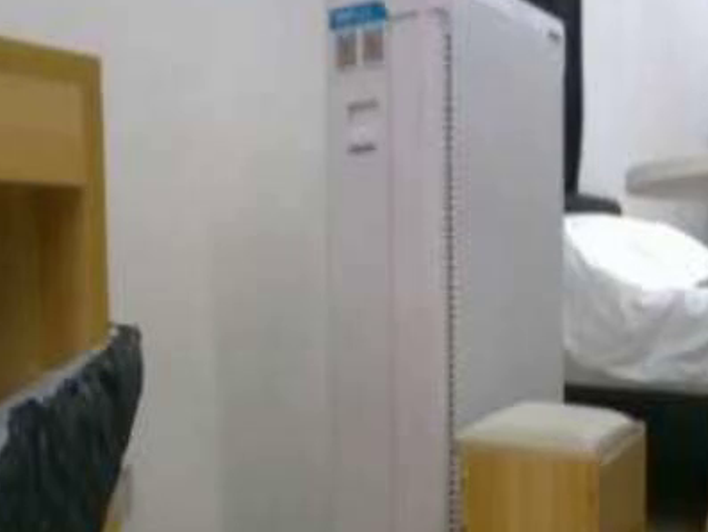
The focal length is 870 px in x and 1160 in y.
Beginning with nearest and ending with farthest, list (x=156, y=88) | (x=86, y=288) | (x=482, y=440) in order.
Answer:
1. (x=86, y=288)
2. (x=482, y=440)
3. (x=156, y=88)

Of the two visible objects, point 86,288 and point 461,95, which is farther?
point 461,95

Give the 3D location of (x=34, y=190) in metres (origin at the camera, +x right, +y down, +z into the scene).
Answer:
(-0.326, -0.057, 0.929)

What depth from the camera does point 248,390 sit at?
203.8 centimetres

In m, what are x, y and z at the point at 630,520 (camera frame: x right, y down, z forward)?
(0.477, 0.325, 1.421)

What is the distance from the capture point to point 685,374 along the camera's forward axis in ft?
8.017

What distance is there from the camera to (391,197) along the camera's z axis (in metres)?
1.579

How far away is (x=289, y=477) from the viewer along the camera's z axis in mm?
2143

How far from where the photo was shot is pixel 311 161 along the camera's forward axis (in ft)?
7.217

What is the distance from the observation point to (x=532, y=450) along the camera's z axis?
1306 mm

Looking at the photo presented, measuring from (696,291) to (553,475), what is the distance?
1.358 meters

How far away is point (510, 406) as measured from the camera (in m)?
1.702

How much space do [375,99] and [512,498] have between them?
0.618 m

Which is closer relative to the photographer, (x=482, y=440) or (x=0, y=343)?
(x=0, y=343)

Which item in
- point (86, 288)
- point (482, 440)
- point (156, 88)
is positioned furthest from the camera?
point (156, 88)

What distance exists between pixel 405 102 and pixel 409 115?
0.019 meters

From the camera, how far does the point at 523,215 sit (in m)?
1.726

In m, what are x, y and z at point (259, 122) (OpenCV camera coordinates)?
(-0.213, -0.252, 2.082)

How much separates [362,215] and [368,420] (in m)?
0.290

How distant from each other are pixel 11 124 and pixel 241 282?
1.195 metres

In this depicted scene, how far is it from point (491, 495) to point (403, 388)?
0.286m

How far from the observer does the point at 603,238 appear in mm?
2821
